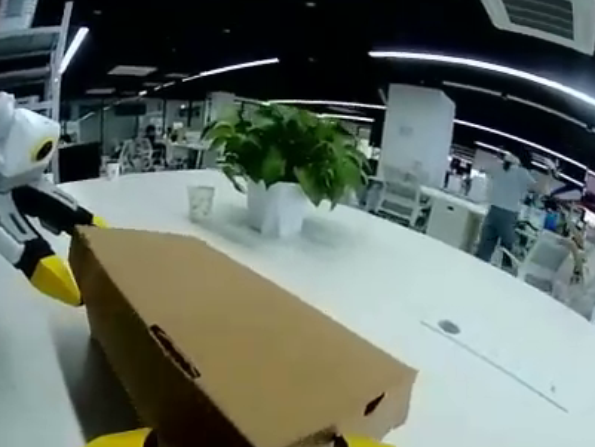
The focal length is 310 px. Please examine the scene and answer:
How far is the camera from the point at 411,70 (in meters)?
4.783

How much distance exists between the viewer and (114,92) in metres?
5.507

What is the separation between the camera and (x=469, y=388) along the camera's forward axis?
1.003ft

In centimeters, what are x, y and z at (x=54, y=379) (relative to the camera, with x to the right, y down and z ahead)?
(-23.0, 14.0, 20.4)

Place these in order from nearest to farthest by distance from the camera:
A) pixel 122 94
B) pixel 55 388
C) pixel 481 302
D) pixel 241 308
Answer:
1. pixel 241 308
2. pixel 55 388
3. pixel 481 302
4. pixel 122 94

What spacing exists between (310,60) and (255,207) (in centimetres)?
524.3

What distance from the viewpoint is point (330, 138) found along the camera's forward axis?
68.6 cm

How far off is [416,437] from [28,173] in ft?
1.409

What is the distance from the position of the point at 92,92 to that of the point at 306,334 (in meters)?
7.195

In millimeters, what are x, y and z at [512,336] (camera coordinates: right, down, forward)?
(404, 173, 449)

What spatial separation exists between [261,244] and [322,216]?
1.290 ft

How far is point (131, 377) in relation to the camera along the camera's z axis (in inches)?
4.88

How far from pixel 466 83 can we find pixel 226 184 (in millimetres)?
5123

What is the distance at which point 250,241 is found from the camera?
0.666 metres

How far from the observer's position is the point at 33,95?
2.458 metres

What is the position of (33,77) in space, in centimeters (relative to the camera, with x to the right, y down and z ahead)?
(-268.6, -183.7, 226.8)

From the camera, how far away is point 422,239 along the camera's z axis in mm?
970

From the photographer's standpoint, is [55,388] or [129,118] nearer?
[55,388]

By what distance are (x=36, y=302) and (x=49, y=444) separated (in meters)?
0.255

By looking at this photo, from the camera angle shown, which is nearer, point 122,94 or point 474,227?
point 474,227

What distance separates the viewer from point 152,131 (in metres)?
5.942

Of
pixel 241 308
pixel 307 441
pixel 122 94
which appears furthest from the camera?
pixel 122 94

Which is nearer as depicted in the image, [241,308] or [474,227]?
[241,308]
